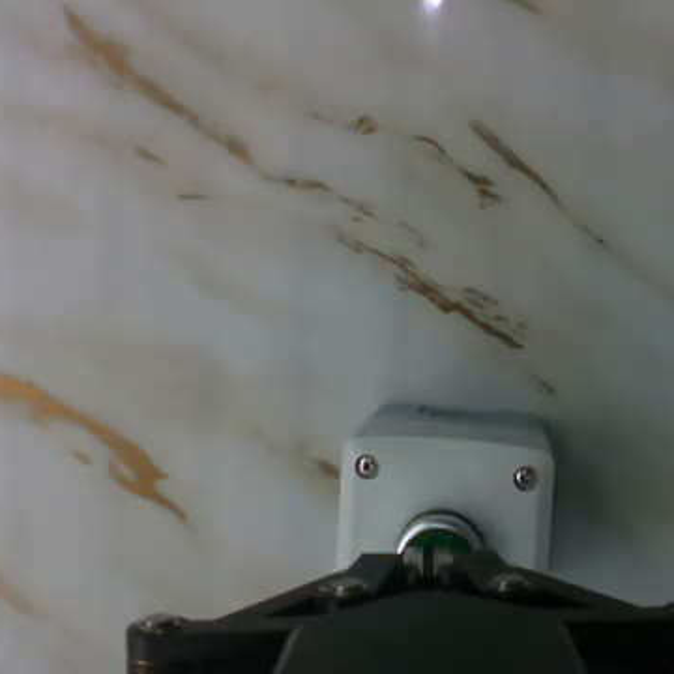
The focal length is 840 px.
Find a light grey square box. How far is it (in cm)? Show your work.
Position in the image: (442, 459)
Opposite edges: (342, 486), (553, 488)
Span in the image = sqrt((553 - 342)^2 + (488 - 486)^2) = 211 px
Actual span ≈ 6.8 cm
Distance = focal length * actual span / span in the image = 840 * 6.8 / 211 = 27.1 cm
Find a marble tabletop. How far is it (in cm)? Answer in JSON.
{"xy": [176, 244], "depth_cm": 34.1}
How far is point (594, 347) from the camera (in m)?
0.333
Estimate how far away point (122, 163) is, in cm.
34.0
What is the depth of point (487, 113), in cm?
33.0
